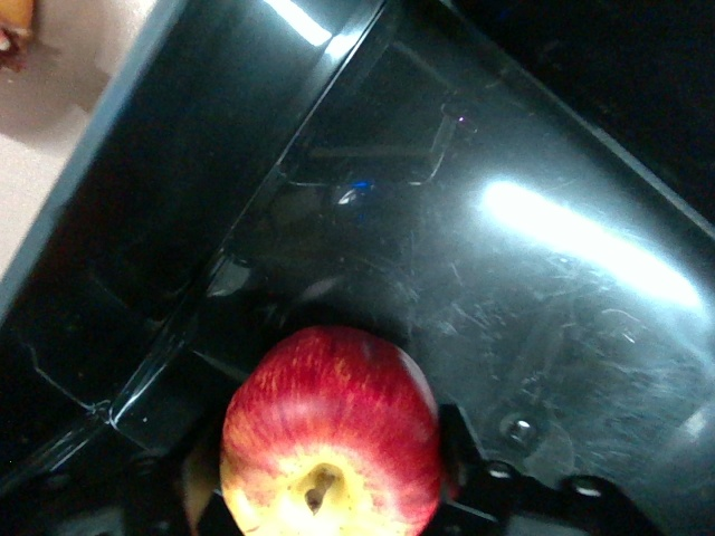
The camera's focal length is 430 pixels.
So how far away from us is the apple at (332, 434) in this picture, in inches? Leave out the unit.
4.5

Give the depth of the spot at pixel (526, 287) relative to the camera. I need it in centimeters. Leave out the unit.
17.3

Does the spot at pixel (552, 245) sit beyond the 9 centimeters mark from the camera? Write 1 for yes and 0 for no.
1

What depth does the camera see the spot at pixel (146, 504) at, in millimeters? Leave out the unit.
91

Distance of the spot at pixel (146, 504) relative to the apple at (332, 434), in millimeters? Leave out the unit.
45

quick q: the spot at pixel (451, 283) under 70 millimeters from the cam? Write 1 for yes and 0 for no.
0

